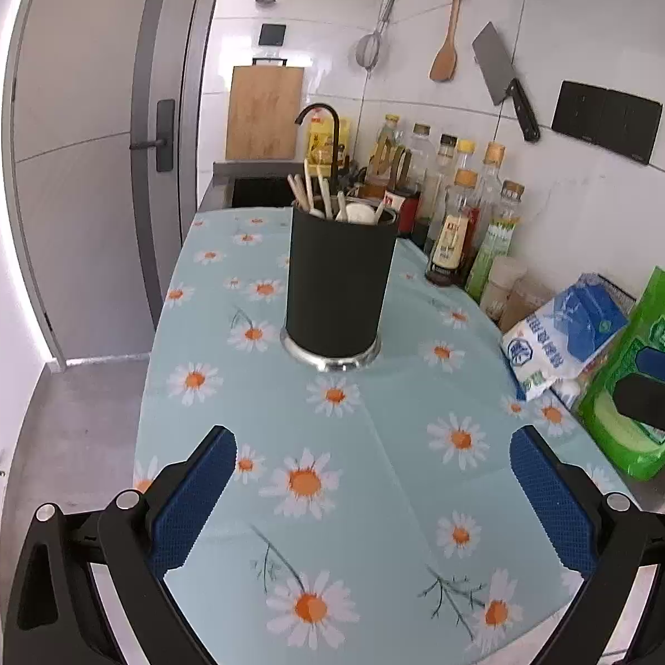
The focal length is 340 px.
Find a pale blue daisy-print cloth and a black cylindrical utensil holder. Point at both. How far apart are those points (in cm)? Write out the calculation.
Pale blue daisy-print cloth: pixel (375, 541), depth ≈ 22.8 cm
Black cylindrical utensil holder: pixel (338, 273), depth ≈ 31.2 cm
Difference across the image ≈ 21.7 cm
Depth difference = 31.2 − 22.8 = 8.4 cm
Straight-line distance = √(difference across the image² + depth difference²) = √(21.7² + 8.4²) = 23.3 cm
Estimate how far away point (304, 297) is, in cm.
33.8
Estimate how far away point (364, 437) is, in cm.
30.8
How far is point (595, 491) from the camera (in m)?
0.070
